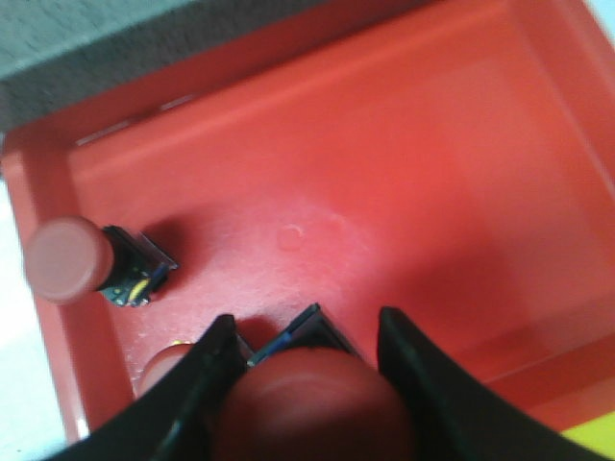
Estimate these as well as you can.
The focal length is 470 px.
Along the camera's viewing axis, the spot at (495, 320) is 25 centimeters out.
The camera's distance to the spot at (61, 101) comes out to 24 centimeters.
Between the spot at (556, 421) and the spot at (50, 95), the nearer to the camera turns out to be the spot at (556, 421).
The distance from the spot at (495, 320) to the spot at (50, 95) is 25 centimeters.
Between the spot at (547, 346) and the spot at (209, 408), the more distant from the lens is the spot at (547, 346).
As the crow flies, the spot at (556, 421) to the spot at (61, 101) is 28 centimeters.
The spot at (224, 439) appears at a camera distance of 8 centimeters.
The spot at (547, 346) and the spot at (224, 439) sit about 21 centimeters from each other.
